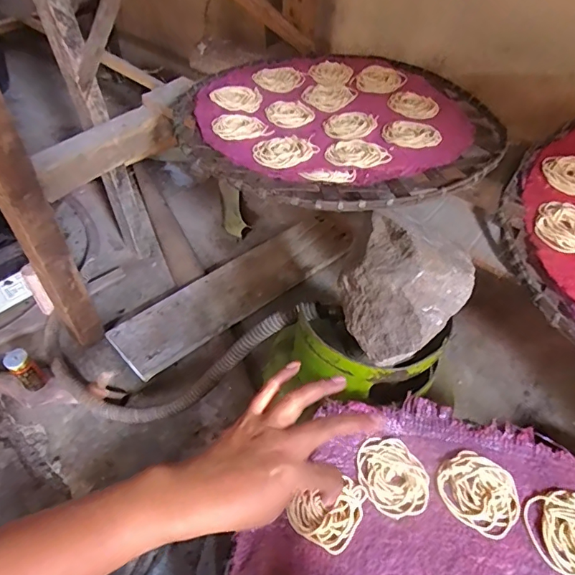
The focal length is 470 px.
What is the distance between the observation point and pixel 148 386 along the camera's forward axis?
80.4 centimetres

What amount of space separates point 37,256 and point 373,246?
49.3 cm

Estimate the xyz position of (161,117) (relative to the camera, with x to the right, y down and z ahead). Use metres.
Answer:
(-0.195, -0.264, 0.731)

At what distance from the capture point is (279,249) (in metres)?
1.012

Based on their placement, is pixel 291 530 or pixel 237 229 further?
pixel 237 229

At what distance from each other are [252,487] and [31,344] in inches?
27.44

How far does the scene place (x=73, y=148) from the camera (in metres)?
0.671

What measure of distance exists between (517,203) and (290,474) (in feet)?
1.314

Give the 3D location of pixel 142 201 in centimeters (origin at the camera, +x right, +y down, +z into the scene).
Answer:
(-36.0, -21.2, 116.7)

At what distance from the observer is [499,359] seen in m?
0.850

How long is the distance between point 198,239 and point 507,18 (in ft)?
2.419

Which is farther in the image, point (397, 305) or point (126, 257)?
point (126, 257)

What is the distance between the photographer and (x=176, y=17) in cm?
138.7

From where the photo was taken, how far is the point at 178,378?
0.829m

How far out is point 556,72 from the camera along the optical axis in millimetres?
812

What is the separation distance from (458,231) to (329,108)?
0.247 metres

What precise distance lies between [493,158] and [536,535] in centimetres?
38.4

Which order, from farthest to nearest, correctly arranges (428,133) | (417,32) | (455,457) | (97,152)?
(417,32) → (97,152) → (428,133) → (455,457)

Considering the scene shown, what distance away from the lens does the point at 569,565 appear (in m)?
0.386

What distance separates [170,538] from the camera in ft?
1.120

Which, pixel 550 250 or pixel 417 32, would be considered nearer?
pixel 550 250

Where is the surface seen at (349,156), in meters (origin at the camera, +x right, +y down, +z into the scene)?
(0.072, -0.151, 0.544)

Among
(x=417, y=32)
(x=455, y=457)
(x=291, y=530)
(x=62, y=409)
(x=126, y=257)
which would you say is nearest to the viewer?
(x=291, y=530)
